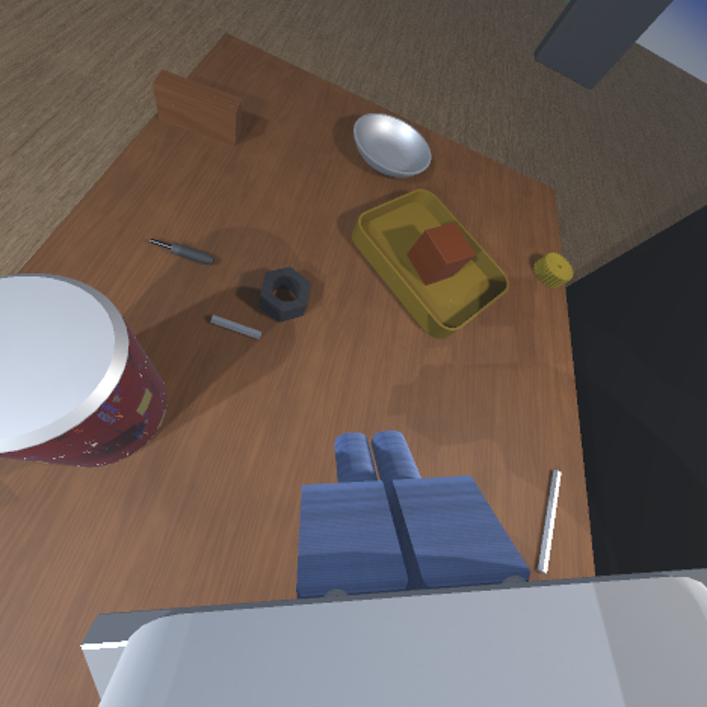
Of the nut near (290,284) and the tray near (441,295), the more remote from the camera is the tray.
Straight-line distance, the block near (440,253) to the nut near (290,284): 142 millimetres.
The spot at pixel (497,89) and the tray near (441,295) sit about 2394 millimetres from each other.
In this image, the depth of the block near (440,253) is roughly 312 millimetres.
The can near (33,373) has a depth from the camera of 120 millimetres.
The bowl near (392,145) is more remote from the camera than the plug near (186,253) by 143 millimetres.
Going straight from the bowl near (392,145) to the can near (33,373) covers 427 millimetres.
